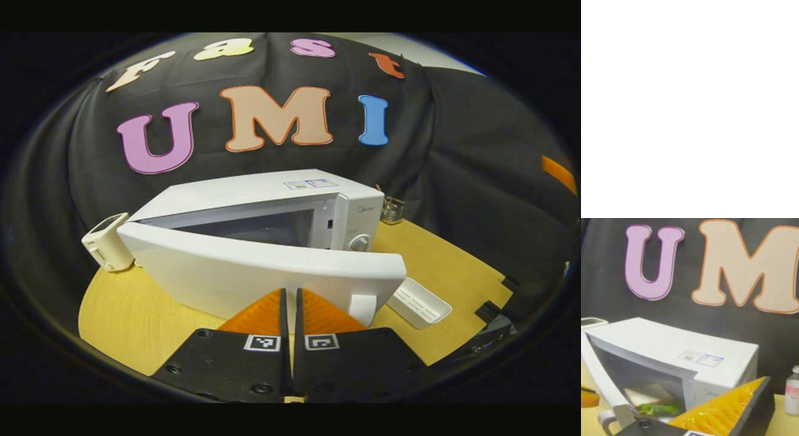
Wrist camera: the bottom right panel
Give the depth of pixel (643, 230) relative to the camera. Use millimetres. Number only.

959

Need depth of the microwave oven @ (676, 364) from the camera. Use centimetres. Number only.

52.7

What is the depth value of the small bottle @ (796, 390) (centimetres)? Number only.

66.3

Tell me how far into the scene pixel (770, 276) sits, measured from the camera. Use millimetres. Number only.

760

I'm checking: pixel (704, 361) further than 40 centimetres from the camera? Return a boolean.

True

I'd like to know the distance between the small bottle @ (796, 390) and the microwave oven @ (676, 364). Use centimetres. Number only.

38.3

